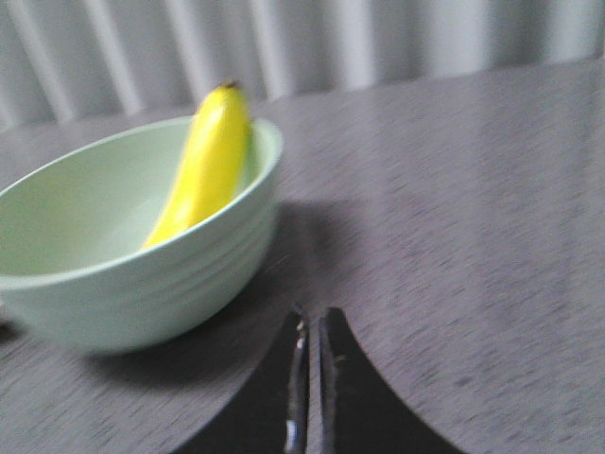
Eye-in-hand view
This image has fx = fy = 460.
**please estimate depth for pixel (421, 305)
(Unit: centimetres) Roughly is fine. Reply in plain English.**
Pixel (421, 305) lies at roughly 29 centimetres from the camera.

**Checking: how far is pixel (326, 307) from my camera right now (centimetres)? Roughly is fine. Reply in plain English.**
Pixel (326, 307) appears at a camera distance of 30 centimetres.

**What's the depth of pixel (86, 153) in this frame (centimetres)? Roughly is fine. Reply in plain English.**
Pixel (86, 153) is at a depth of 37 centimetres.

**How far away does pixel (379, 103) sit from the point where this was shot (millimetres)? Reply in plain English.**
The range from the camera to pixel (379, 103) is 605 millimetres.

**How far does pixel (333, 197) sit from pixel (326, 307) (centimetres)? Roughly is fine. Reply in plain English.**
The estimated distance from pixel (333, 197) to pixel (326, 307) is 15 centimetres.

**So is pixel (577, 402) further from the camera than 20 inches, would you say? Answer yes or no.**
no

